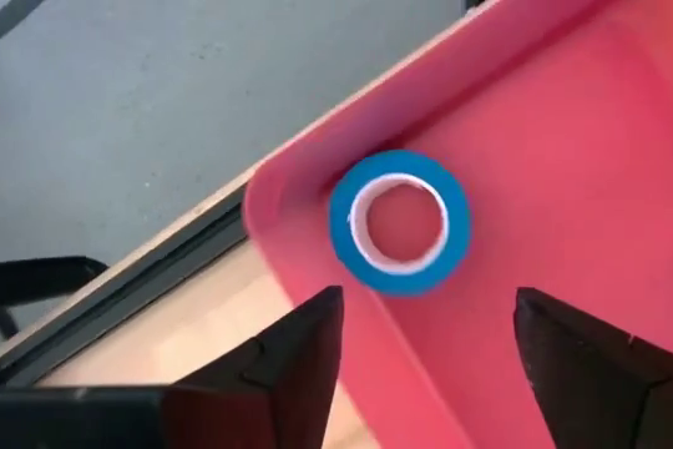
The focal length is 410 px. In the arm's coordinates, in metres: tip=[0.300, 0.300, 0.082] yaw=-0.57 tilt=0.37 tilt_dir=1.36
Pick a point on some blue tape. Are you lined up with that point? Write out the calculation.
Blue tape: pixel (399, 223)
Going straight down, the gripper lands at: (432, 274)
Gap right in the picture: about -0.016 m
Gap up in the picture: about 0.021 m
Picture right, in the arm's axes = (cos(yaw), sin(yaw)) = (cos(-0.57), sin(-0.57)) = (0.842, -0.540)
Picture up, in the arm's axes = (-sin(yaw), cos(yaw)) = (0.540, 0.842)
Move = gap right * picture right + gap up * picture up = -0.016 * (0.842, -0.540) + 0.021 * (0.540, 0.842) = (-0.002, 0.026) m
New position = tip + move = (0.300, 0.300) + (-0.002, 0.026) = (0.298, 0.326) m
Length of the move = sqrt((-0.002)^2 + 0.026^2) = 0.026 m
Lined up (within 0.02 m)? 0.026 >= 0.02, so no
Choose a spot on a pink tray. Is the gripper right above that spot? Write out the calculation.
Pink tray: pixel (610, 225)
Going straight down, the gripper lands at: (432, 274)
Gap right in the picture: about 0.075 m
Gap up in the picture: about 0.020 m
Picture right, in the arm's axes = (cos(yaw), sin(yaw)) = (cos(-0.57), sin(-0.57)) = (0.842, -0.540)
Picture up, in the arm's axes = (-sin(yaw), cos(yaw)) = (0.540, 0.842)
Move = gap right * picture right + gap up * picture up = 0.075 * (0.842, -0.540) + 0.020 * (0.540, 0.842) = (0.074, -0.024) m
New position = tip + move = (0.300, 0.300) + (0.074, -0.024) = (0.374, 0.276) m
Length of the move = sqrt(0.074^2 + (-0.024)^2) = 0.078 m
Lined up (within 0.02 m)? 0.078 >= 0.02, so no
